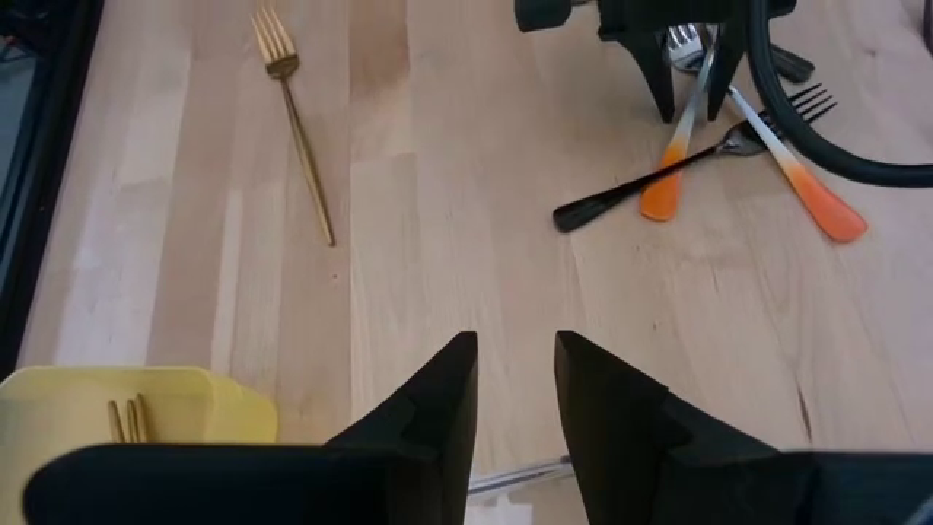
Prompt: In tool terms, how much left/right and up/down until the tool tip points at the gold fork located at <277, 45>, in inches? Number only. Positive means right and up.
Response: [-6.6, 3.7]

